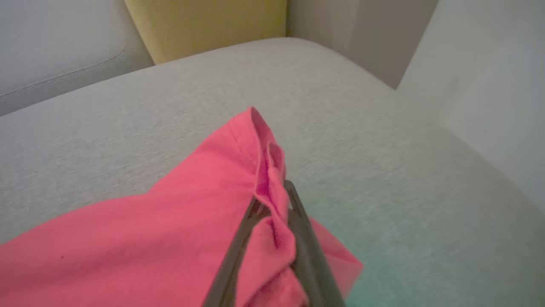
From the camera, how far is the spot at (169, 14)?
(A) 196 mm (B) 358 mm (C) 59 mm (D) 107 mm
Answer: (B) 358 mm
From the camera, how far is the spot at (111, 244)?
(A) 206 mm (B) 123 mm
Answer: (B) 123 mm
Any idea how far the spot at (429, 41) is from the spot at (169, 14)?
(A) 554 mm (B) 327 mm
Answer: (A) 554 mm
